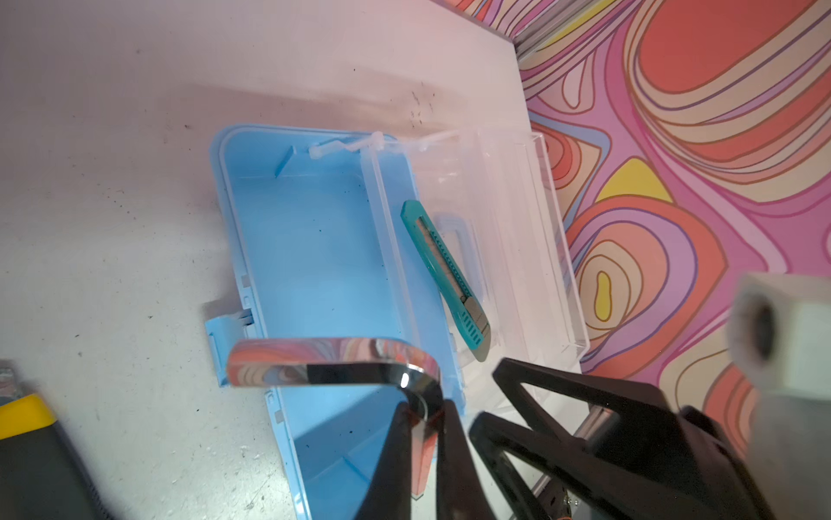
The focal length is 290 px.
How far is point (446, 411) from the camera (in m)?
0.08
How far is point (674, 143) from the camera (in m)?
0.47
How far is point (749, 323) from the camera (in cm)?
10.7
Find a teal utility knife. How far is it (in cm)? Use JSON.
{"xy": [465, 309], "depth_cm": 26.9}
